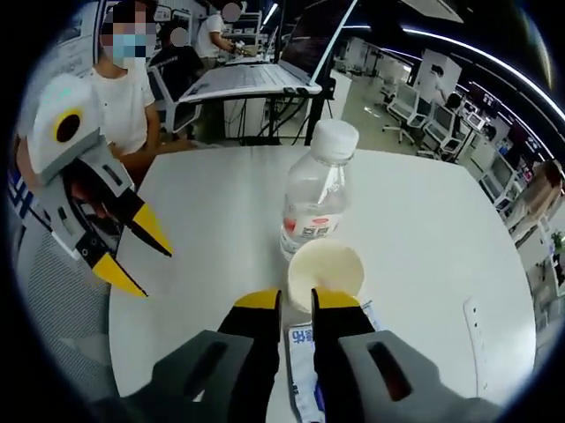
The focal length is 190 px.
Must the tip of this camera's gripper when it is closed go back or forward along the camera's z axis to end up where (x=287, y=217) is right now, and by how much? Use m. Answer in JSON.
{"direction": "forward", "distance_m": 0.048}

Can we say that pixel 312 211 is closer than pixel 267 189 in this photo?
Yes

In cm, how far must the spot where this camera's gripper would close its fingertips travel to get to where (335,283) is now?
4.0

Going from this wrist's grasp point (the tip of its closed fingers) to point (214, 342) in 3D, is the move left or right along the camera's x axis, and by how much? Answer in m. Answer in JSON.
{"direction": "left", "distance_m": 0.040}

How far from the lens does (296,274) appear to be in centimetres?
14.7

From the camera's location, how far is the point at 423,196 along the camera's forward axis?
36.8cm

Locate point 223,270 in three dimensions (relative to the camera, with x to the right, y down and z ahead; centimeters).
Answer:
(-8.4, 8.1, 21.1)

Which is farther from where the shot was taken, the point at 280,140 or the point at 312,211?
the point at 280,140

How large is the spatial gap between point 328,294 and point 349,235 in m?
0.18

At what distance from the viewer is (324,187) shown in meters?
0.14

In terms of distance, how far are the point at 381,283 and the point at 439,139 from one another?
264.2cm

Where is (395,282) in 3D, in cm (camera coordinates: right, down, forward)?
(15.0, 11.2, 22.4)

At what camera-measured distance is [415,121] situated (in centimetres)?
210.6

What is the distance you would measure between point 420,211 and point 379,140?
231.3 cm

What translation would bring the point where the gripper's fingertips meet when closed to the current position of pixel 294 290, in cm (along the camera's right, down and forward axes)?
(-0.9, 1.2, 1.0)

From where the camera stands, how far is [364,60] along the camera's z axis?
368.7 cm

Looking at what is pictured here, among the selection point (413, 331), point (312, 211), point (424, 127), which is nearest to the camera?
point (312, 211)

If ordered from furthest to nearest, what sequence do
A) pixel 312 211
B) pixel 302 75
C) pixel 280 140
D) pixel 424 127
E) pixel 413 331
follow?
pixel 424 127, pixel 280 140, pixel 302 75, pixel 413 331, pixel 312 211

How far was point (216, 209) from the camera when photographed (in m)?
0.27

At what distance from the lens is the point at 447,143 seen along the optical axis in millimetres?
1702

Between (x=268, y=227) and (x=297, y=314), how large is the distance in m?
0.12

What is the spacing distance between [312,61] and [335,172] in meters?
0.28

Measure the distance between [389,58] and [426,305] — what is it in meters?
5.57

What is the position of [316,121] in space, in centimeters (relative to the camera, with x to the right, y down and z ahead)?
(7.4, -25.0, 51.5)

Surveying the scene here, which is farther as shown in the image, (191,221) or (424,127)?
(424,127)

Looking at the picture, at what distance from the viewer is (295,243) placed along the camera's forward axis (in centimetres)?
19.0

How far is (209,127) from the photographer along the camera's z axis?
1.81 metres
